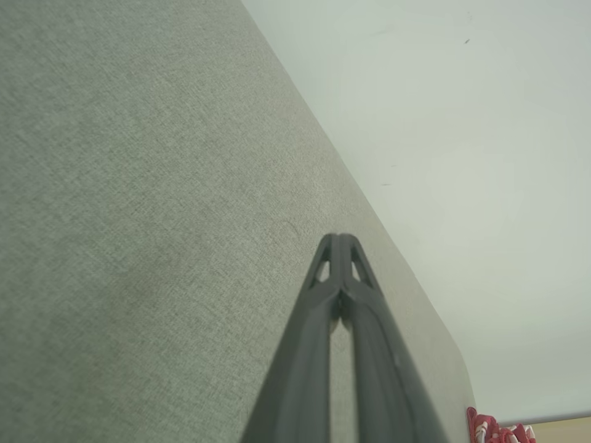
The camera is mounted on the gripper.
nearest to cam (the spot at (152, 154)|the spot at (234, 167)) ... spot at (152, 154)
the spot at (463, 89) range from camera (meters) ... 0.517
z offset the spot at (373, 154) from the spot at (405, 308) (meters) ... 0.211
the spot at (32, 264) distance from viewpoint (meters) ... 0.121
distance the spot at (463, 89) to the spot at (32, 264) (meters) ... 0.625
